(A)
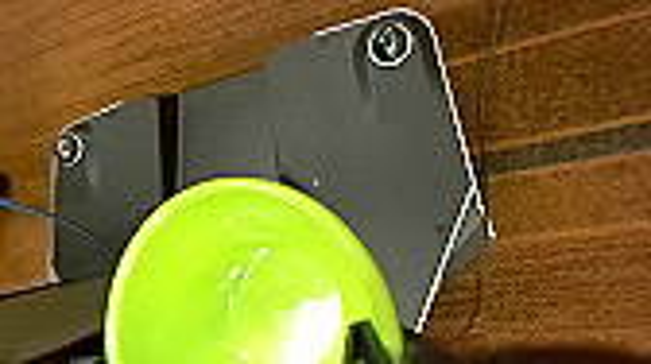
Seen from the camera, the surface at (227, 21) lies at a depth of 821 mm.
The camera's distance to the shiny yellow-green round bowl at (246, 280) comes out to 169 mm.
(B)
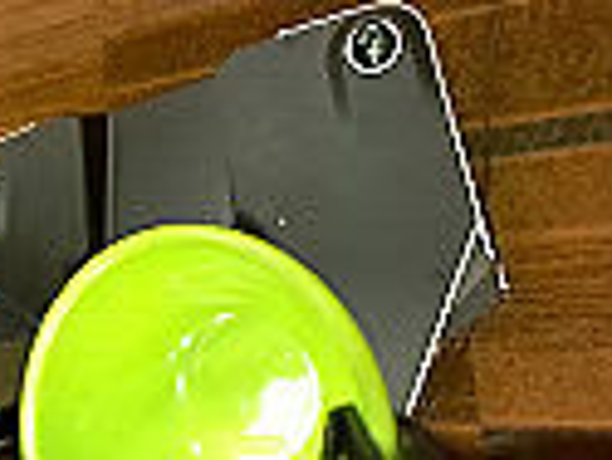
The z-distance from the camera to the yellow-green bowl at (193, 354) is 168 mm.
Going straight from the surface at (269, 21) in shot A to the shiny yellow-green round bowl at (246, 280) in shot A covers 747 mm.
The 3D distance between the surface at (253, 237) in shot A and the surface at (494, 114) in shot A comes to 609 mm.
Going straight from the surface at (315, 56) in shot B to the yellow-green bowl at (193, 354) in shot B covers 371 mm.
